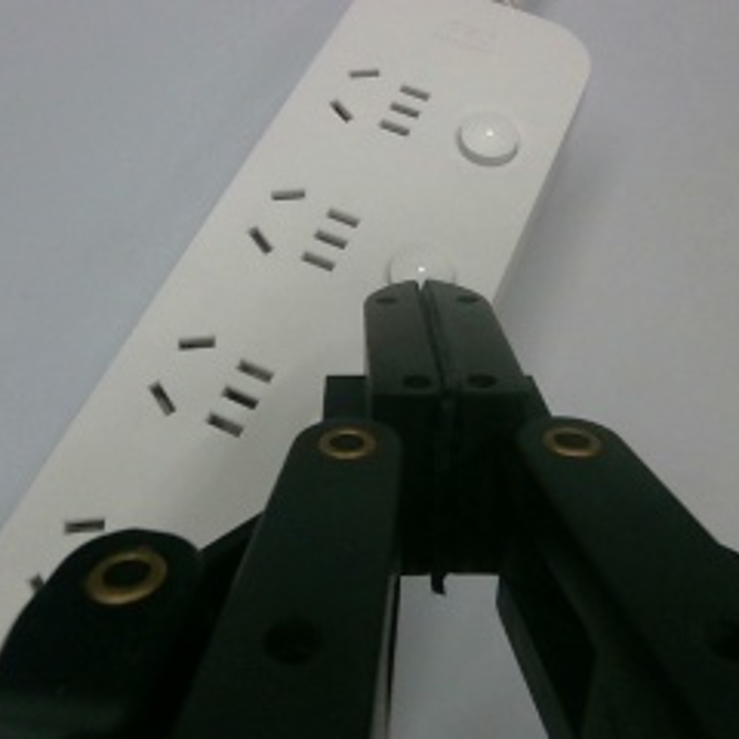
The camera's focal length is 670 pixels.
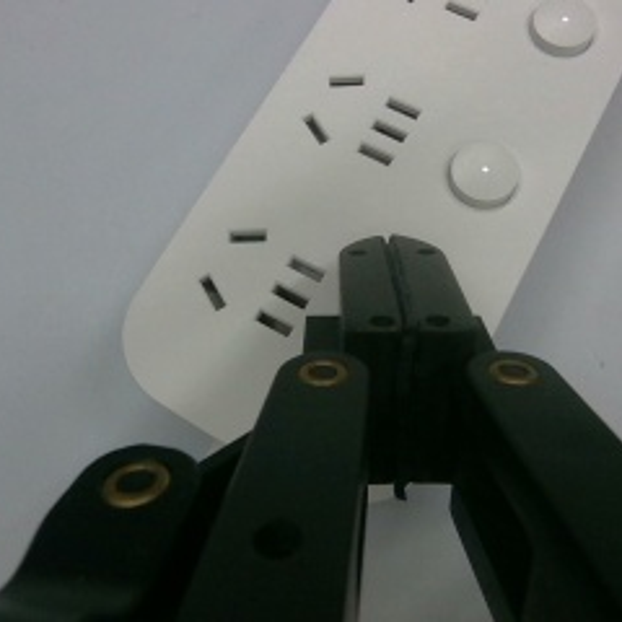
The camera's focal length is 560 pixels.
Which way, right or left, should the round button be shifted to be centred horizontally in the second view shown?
Left.
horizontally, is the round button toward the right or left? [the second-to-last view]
Right.
